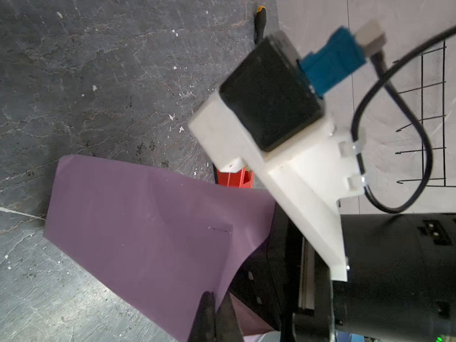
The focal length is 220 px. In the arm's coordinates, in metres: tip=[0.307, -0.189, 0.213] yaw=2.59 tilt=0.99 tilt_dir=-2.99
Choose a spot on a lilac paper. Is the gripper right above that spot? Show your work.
Lilac paper: pixel (164, 233)
Going straight down, the gripper lands at: (189, 298)
Gap right in the image ≈ 0.001 m
Gap up in the image ≈ 0.027 m
Image right, in the arm's axes = (cos(yaw), sin(yaw)) = (cos(2.59), sin(2.59)) = (-0.852, 0.524)
Image up, in the arm's axes = (-sin(yaw), cos(yaw)) = (-0.524, -0.852)
Move = gap right · image right + gap up · image up = 0.001 · (-0.852, 0.524) + 0.027 · (-0.524, -0.852) = (-0.015, -0.022) m
Goal = tip + move = (0.307, -0.189) + (-0.015, -0.022) = (0.292, -0.211) m
Length of the move = √((-0.015)² + (-0.022)²) = 0.027 m
Lined up (within 0.02 m)? 0.027 ≥ 0.02, so no
